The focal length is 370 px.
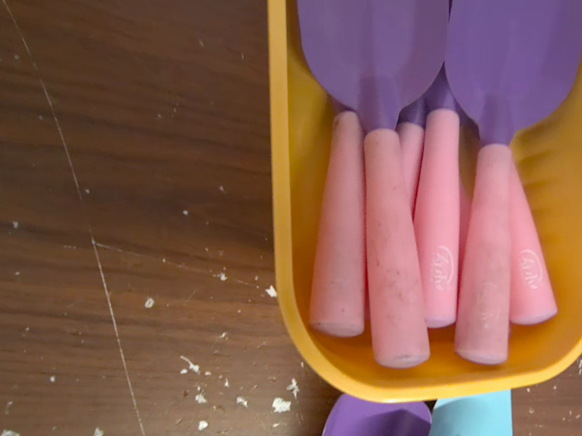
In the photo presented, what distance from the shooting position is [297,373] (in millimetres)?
205

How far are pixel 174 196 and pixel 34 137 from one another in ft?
0.187

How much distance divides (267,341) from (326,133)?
110mm

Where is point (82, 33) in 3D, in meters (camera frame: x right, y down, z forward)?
(-0.087, -0.074, 0.206)

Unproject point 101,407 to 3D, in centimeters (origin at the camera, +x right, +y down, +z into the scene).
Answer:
(-8.7, 8.5, 19.5)

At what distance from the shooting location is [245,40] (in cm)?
21.5

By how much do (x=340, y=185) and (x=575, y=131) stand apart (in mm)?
133

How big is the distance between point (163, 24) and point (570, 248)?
9.08 inches

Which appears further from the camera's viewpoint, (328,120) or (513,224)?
(328,120)

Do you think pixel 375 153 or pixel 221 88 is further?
pixel 221 88

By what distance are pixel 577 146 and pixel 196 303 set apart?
216 mm

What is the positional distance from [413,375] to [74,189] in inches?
6.77

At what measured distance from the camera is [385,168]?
0.177 metres

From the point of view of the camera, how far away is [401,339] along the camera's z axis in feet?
0.495

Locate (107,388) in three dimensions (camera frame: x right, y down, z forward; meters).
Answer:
(-0.084, 0.077, 0.195)

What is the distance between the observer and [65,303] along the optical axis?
0.197 metres

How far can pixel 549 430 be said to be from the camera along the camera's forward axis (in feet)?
0.725

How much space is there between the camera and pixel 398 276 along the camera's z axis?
0.524ft

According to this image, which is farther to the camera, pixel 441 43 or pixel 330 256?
pixel 441 43

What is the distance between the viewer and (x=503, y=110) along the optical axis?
0.633 ft

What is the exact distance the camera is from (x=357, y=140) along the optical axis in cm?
19.4
